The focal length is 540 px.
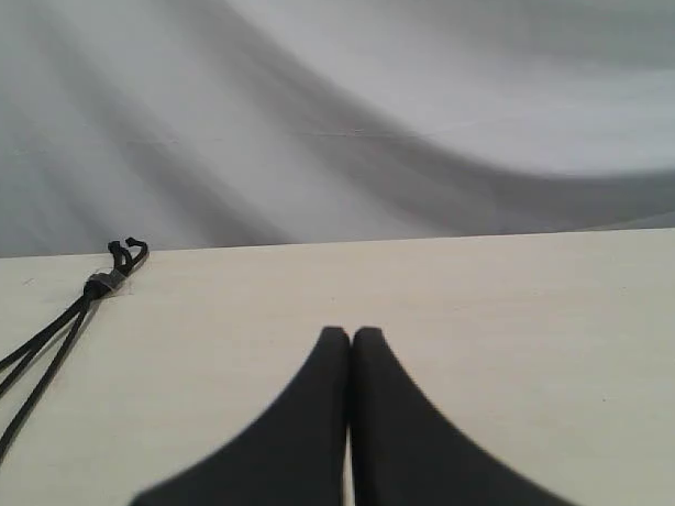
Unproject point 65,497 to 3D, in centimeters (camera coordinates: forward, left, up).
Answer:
(36.7, 17.9, -16.1)

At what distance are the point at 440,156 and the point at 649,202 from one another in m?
0.349

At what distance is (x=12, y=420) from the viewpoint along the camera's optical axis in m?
0.437

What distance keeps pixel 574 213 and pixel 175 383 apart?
2.372 feet

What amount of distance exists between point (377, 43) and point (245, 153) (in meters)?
0.282

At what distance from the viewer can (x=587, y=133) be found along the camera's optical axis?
2.827 feet

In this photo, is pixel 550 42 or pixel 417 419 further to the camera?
pixel 550 42

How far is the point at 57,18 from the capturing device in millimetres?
837

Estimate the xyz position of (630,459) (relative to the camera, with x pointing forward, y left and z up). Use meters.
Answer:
(0.366, -0.193, -0.135)

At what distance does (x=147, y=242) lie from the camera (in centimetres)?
100.0

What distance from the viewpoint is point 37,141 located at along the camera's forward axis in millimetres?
933

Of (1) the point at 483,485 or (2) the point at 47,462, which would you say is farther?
(2) the point at 47,462

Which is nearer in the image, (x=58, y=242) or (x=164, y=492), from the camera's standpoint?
(x=164, y=492)

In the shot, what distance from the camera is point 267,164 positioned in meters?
0.924

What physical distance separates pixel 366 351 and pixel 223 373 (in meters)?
0.396

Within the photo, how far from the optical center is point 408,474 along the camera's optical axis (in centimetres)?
6.5

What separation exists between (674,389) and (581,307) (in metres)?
0.125

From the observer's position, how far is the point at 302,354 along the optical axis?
0.494 metres

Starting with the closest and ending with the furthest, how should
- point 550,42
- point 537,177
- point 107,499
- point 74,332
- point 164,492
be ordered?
1. point 164,492
2. point 107,499
3. point 74,332
4. point 550,42
5. point 537,177

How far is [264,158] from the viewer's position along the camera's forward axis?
3.019 feet

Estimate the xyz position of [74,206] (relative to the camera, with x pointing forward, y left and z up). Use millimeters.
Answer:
(981, 475, 85)

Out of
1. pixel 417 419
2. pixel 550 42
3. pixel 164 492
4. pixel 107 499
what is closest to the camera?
pixel 164 492

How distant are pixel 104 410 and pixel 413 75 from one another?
64.4 centimetres
